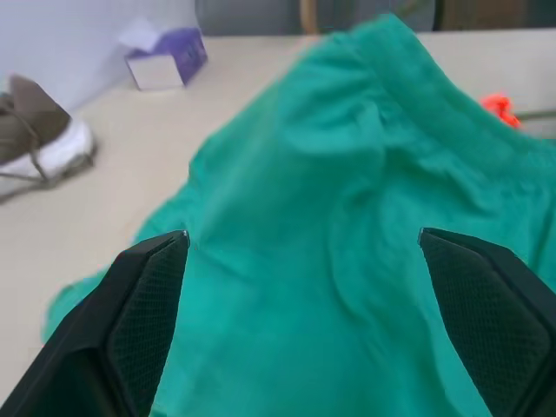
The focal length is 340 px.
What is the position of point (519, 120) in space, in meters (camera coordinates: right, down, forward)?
(0.246, -0.092, 0.345)

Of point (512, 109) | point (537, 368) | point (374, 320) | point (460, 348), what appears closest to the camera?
point (537, 368)

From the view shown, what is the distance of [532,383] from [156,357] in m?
0.074

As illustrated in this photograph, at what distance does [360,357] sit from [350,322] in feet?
0.062

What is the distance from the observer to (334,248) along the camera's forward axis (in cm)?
20.6

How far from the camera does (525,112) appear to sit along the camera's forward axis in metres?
0.355

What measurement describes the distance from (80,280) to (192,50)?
0.491m

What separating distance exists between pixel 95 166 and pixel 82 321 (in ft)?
1.405

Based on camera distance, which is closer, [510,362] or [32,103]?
[510,362]

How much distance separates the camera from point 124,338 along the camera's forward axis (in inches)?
2.45

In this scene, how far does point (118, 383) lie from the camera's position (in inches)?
2.37

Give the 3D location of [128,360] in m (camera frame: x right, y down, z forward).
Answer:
(-0.028, 0.028, 0.063)

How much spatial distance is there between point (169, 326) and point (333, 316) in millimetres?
132

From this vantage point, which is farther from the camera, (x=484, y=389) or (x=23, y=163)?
(x=23, y=163)

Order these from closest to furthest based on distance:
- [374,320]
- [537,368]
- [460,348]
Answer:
[537,368], [460,348], [374,320]

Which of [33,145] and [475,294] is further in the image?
[33,145]

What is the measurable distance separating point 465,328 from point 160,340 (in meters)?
0.071

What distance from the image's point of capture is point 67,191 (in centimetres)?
40.2

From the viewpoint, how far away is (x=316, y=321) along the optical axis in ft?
0.654

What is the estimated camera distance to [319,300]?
0.204 meters

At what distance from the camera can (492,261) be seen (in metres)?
0.073

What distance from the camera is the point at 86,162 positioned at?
446mm

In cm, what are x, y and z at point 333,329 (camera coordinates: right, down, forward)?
(3.2, 6.8, 19.5)
